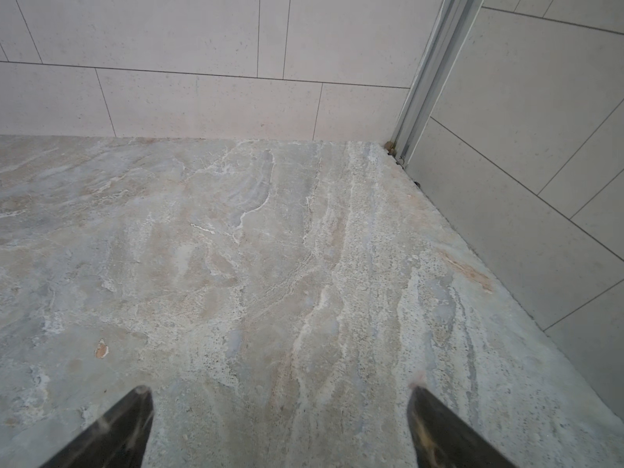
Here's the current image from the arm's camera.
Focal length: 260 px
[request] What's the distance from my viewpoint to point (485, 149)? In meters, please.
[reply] 0.370 meters.
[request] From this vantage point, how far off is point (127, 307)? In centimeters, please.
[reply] 17.7 centimeters.
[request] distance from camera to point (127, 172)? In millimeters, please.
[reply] 290 millimeters.
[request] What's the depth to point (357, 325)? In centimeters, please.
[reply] 20.9 centimeters.
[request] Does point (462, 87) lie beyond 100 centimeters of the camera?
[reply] No.
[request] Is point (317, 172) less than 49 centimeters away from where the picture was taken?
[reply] Yes.
